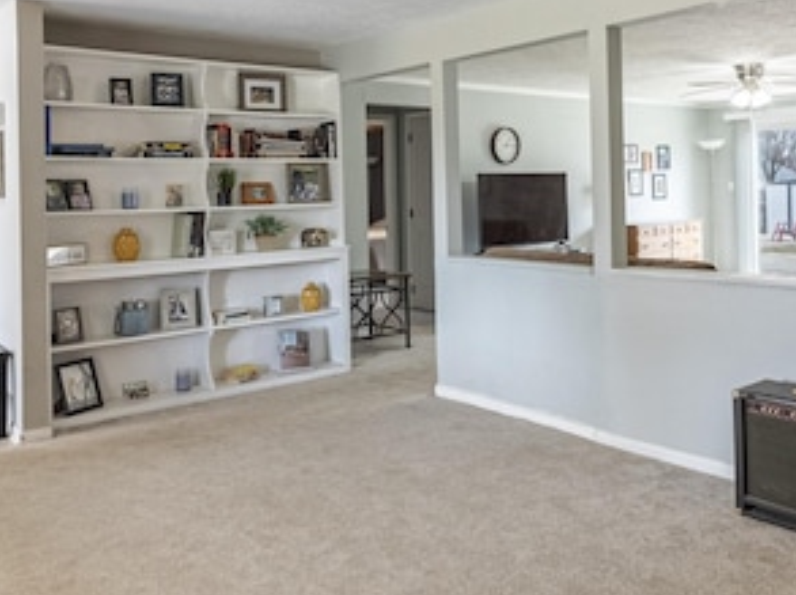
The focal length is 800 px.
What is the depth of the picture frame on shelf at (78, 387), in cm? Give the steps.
Endpoints: (78, 358), (78, 415)
Physical span ≈ 33.2 cm
Span in the image = 415 − 358 = 57 px
Depth = focal length × physical span / span in the image = 800 × 33.2 / 57 = 466.0 cm
